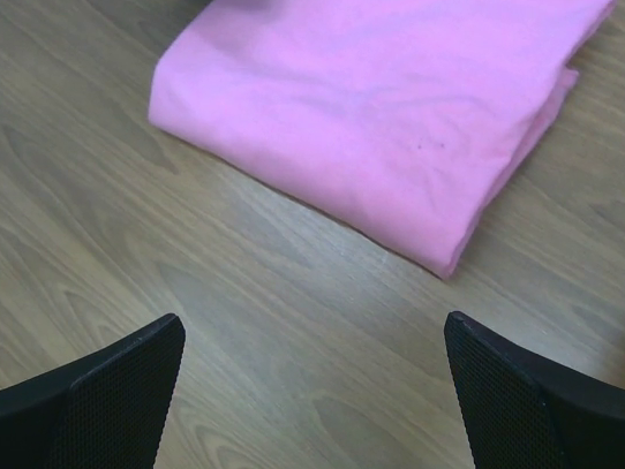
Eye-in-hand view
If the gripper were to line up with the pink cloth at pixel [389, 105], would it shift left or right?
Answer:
Right.
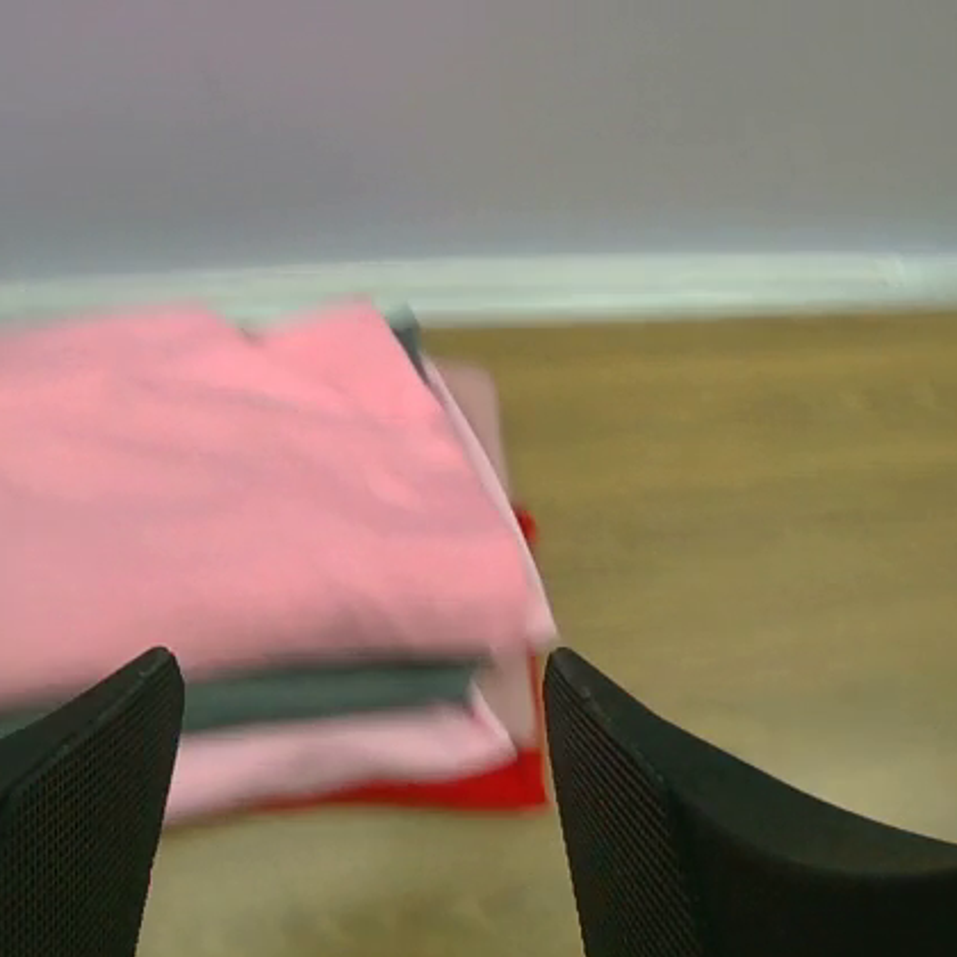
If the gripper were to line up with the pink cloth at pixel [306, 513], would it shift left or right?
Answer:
Left.
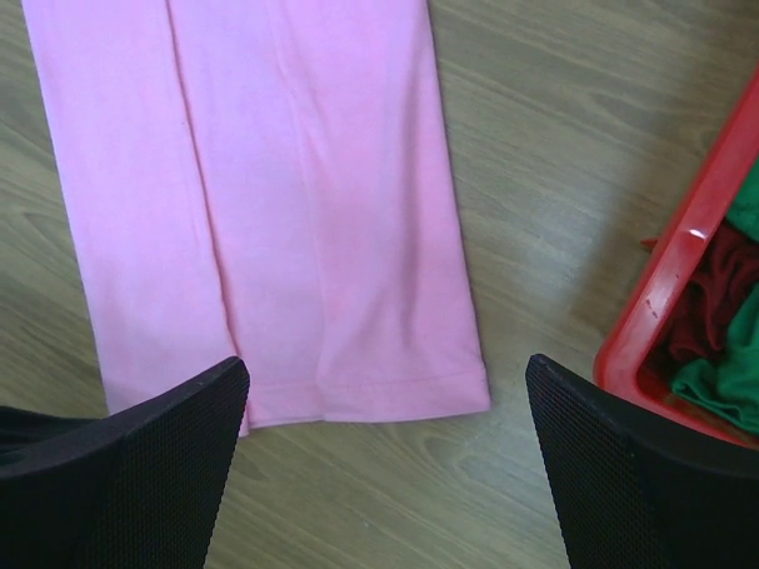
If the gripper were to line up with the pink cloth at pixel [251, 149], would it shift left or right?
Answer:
Left.
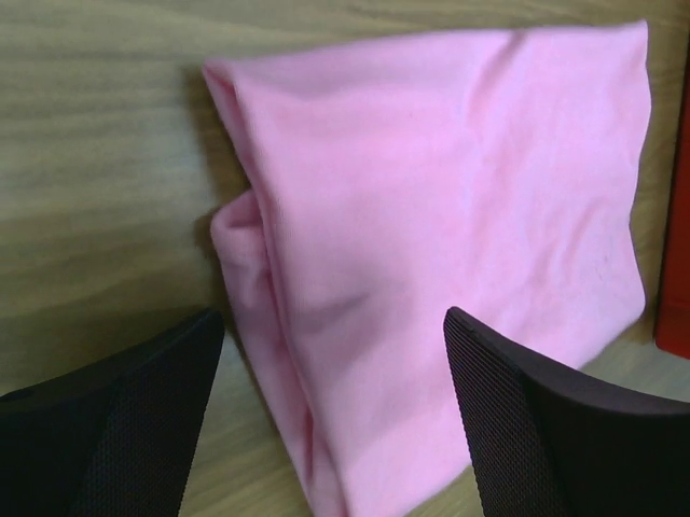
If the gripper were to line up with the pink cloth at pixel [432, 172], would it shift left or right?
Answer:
Right.
